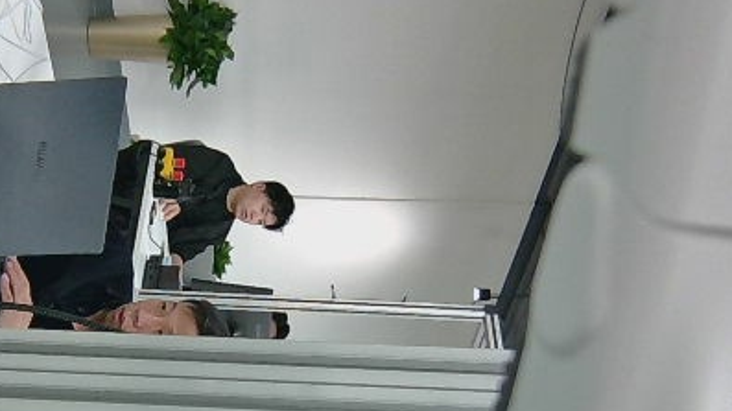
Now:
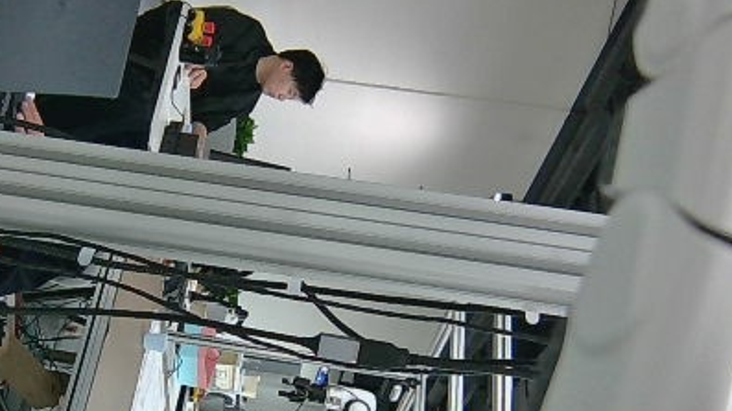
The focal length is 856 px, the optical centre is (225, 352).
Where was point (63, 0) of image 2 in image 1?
[40, 162]
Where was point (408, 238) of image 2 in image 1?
[440, 402]
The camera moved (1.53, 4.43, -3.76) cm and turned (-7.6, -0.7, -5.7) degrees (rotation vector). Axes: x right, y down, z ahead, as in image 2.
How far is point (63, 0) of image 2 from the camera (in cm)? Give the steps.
Match in image 1: (40, 162)
Lens distortion: small
Corrected for the turn = (40, 162) rotated by (7.6, 0.7, 5.7) degrees = (70, 21)
Shift in y = 21 - 0 = 21 px
Pixels from centre = 21 - 352 = -331 px
Depth = (focal length * move down - pixels from centre * move ahead) / shift = (856 * 4.43 - (-331) * (-3.76)) / 21 = (3792.08 - 1244.56) / 21 = 2547.52 / 21 = 121.3 cm
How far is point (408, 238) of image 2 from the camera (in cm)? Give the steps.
Match in image 1: (440, 402)
Lens distortion: small
Corrected for the turn = (440, 402) rotated by (7.6, 0.7, 5.7) degrees = (451, 310)
Shift in y = 310 - 238 = 72 px
Pixels from centre = 310 - 352 = -42 px
Depth = (focal length * move down - pixels from centre * move ahead) / shift = (856 * 4.43 - (-42) * (-3.76)) / 72 = (3792.08 - 157.92) / 72 = 3634.16 / 72 = 50.5 cm
